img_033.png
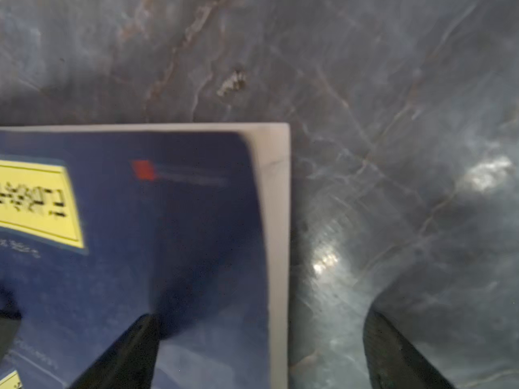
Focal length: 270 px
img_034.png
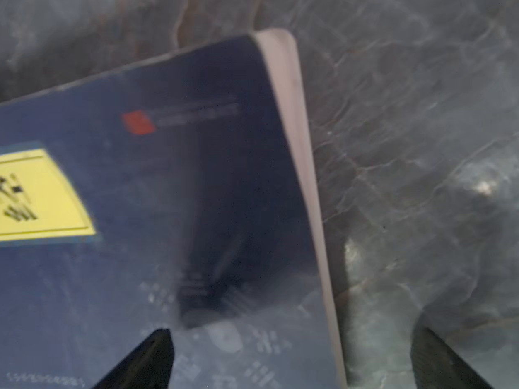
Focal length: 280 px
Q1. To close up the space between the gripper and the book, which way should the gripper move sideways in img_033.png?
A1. left

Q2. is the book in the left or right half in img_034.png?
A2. left

